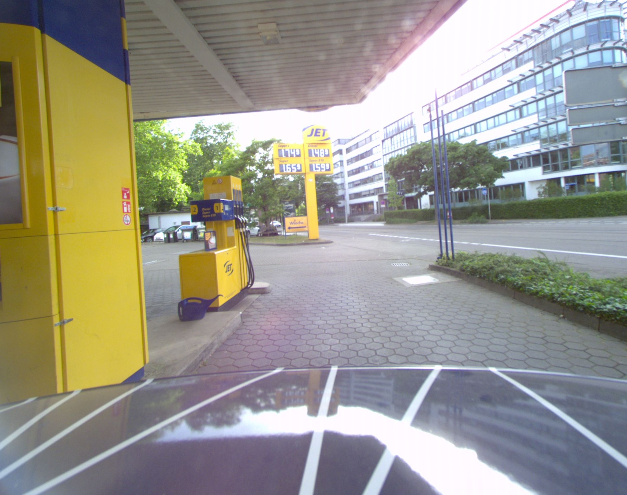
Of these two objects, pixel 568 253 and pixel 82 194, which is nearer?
pixel 82 194

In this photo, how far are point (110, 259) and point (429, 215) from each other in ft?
139

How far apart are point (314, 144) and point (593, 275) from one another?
1662 cm

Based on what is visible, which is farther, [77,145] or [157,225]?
[157,225]

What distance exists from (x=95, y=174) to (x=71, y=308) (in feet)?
3.28

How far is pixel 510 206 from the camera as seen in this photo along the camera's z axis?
28.8 meters

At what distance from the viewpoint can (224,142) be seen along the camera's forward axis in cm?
5682

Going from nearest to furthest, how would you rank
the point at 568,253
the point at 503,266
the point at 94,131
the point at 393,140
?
1. the point at 94,131
2. the point at 503,266
3. the point at 568,253
4. the point at 393,140

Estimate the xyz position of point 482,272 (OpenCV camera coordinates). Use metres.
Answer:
(3.50, 0.50, 6.15)

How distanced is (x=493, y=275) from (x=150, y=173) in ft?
124

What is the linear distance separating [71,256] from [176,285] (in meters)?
2.62

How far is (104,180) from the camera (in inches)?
101

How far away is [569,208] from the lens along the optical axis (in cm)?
2387

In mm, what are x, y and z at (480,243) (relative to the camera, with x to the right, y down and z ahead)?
(8253, -177, 14613)

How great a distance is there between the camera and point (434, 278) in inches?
304

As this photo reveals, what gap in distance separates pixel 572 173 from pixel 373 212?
41577 millimetres

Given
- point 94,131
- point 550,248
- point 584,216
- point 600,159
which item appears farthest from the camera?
point 600,159

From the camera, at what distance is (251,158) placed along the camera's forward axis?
86.0ft

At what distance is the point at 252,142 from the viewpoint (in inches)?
1053

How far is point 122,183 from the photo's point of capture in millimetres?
2710

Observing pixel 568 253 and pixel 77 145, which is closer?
pixel 77 145

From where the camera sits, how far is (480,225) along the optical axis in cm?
2622

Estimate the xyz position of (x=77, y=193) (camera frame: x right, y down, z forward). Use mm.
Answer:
(-1684, -397, 2316)
